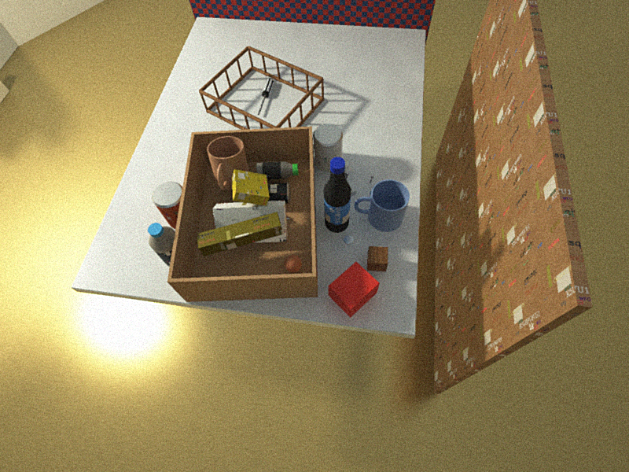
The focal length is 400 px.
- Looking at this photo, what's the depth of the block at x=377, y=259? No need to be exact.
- About 0.9 m
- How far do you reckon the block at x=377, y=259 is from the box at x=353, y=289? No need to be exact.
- About 0.1 m
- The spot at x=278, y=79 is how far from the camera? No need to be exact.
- About 1.2 m
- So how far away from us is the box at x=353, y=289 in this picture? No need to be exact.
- About 0.8 m
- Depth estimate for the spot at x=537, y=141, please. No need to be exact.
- About 0.8 m
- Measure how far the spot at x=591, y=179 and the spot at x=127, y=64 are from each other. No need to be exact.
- About 2.5 m
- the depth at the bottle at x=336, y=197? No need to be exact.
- About 0.9 m
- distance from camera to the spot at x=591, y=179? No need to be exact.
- About 1.8 m
